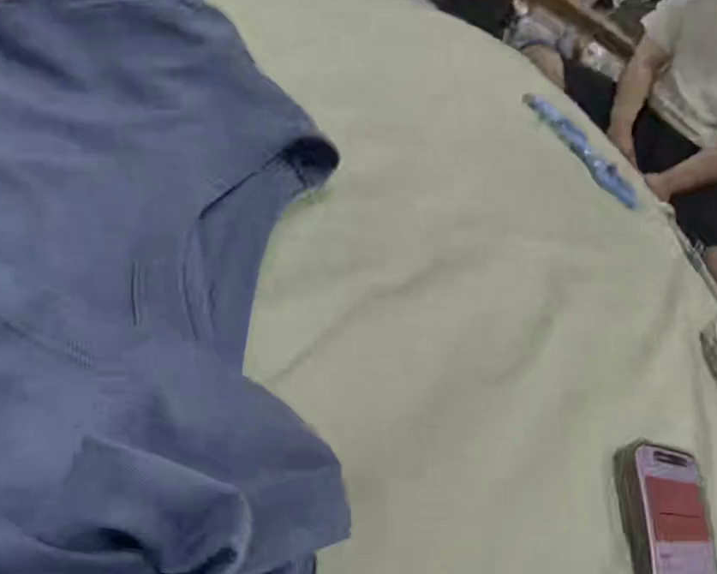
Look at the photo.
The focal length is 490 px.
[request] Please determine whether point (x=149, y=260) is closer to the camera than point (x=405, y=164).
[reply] yes
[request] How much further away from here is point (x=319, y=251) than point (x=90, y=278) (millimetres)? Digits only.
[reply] 64
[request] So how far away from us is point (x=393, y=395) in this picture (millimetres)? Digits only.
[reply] 185
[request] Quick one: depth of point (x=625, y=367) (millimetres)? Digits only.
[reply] 285
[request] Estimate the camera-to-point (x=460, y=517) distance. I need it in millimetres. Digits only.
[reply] 163
